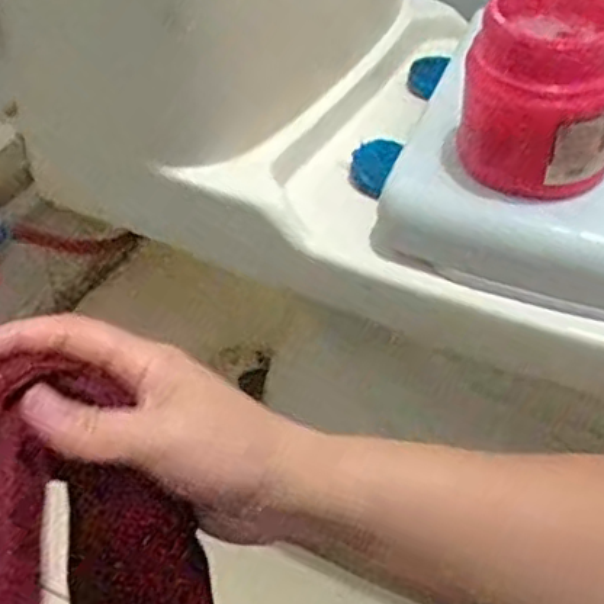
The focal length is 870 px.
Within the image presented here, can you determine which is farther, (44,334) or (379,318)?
(379,318)

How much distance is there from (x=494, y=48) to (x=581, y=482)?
10.63 inches

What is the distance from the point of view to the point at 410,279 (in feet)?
1.920

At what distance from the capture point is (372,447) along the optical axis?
1.197 feet

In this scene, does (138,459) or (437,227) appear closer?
(138,459)

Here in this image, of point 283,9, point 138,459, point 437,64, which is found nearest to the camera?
point 138,459

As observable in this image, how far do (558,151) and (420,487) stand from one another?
261 millimetres

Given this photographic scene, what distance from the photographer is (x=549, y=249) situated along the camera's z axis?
0.542m

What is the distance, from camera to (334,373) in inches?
33.92

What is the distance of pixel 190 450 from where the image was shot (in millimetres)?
336

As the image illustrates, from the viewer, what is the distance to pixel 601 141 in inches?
20.96

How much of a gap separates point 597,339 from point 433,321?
0.358 feet

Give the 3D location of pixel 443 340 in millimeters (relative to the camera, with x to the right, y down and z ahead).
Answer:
(98, 27, 599)

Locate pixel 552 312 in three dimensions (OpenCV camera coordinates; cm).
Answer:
(16.1, 0.7, 55.4)

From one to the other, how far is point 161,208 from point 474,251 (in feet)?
0.779

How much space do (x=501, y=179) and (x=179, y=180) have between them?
0.227m

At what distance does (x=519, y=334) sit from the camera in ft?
1.851

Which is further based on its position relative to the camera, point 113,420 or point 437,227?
point 437,227

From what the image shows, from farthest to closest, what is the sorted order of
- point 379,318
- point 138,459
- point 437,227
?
point 379,318
point 437,227
point 138,459

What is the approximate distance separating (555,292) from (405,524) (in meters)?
0.249

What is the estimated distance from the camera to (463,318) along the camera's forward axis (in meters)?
0.577

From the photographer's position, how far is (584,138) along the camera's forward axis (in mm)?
521

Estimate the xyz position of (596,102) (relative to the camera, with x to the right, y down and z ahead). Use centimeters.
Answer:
(17.1, -11.6, 50.0)
